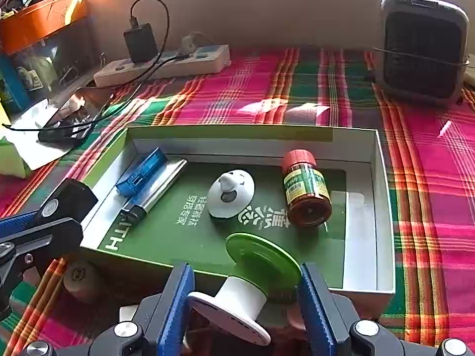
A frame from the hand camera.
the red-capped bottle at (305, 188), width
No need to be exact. about 3 cm
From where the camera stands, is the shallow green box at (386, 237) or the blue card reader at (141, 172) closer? the shallow green box
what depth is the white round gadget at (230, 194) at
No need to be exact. about 23 cm
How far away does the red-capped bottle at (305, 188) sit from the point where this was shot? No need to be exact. about 20 cm
